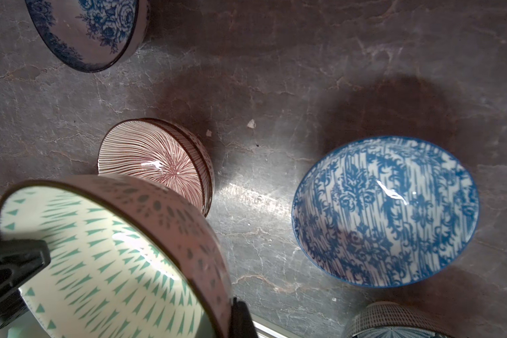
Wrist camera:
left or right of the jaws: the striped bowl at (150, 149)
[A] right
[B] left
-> B
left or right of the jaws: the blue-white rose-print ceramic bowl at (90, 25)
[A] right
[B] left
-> B
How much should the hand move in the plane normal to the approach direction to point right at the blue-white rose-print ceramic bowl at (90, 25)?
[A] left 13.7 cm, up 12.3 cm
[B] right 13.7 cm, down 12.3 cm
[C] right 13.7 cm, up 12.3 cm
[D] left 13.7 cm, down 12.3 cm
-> A
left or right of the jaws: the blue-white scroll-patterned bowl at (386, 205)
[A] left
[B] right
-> B
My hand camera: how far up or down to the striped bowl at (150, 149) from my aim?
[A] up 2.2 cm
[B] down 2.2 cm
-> A
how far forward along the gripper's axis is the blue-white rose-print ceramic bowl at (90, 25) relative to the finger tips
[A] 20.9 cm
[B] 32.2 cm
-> A
